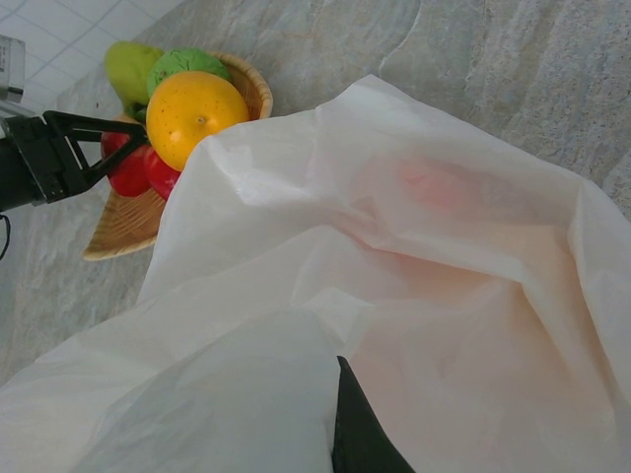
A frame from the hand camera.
What's the distance to point [562, 259] from the camera position in centimeters?
=> 19.0 centimetres
distance point [562, 259] and point [512, 231]
I need it in centimeters.
=> 2.7 centimetres
how far point [491, 143] from point [512, 373]
I need it in centimeters.
=> 12.0 centimetres
Where along the depth axis is point [541, 98], counting from the camera in centimeters?
=> 21.9 centimetres
I'd like the distance from the camera to point [504, 332]. I need it in centimeters.
=> 20.0 centimetres
What's the depth to point [401, 405] in centimeters?
=> 20.5 centimetres
Compute the norm of the vector from point [401, 405] to point [504, 332]. I need it in centimeters.
=> 6.6 centimetres
Range to point [512, 373] in centimeters?
=> 19.5 centimetres
